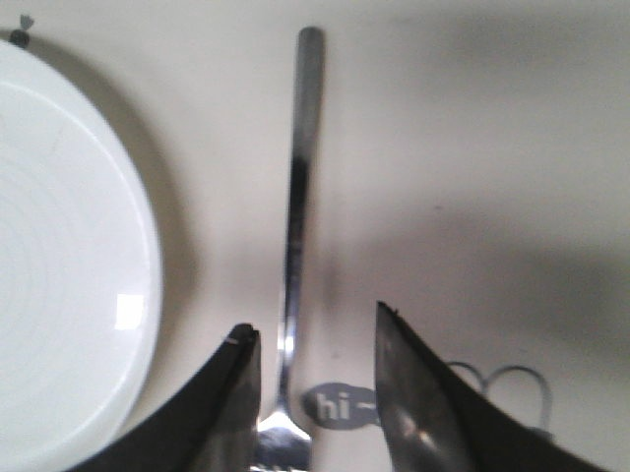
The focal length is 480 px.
I need to move sideways to line up with the white plate near [82, 270], and the move is 9.1 cm left.
I need to move sideways to line up with the fork near [283, 446], and the move is 1.3 cm left.
The approach depth from the fingertips to the white plate near [82, 270] is about 6.9 cm.
To line the gripper up with the fork near [283, 446] in its own frame, it must move 6.2 cm down.
